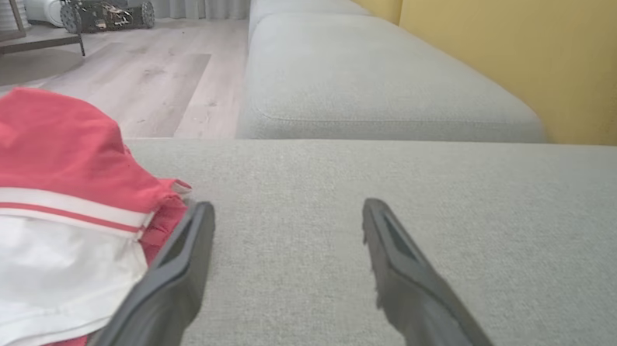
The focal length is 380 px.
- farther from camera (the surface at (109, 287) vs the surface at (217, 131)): the surface at (217, 131)
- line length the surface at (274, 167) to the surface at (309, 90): 0.333m
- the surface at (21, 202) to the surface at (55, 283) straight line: 0.056m
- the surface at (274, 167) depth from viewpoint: 0.406m
